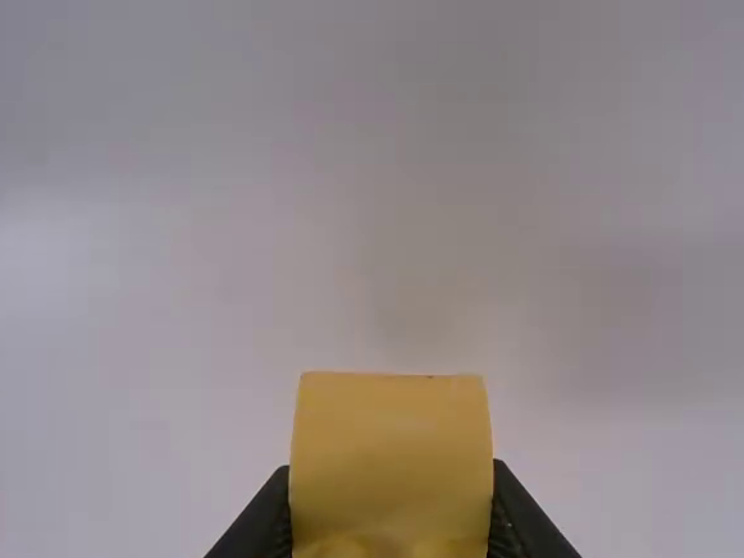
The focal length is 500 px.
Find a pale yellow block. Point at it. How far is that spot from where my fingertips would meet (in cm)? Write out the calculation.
Where the fingertips would meet: at (388, 493), depth ≈ 9.5 cm
Pale yellow block: at (391, 461), depth ≈ 7.5 cm
Ahead = object depth - fingertip depth = 7.5 - 9.5 = -2.0 cm
Right of the fingertips ≈ 0.0 cm
Down from the fingertips ≈ -1.2 cm
Distance = √(ahead² + right² + down²) = √((-2.0)² + 0.0² + (-1.2)²) = 2.3 cm
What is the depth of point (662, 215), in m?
0.123
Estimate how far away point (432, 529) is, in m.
0.075
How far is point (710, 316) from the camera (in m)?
0.132
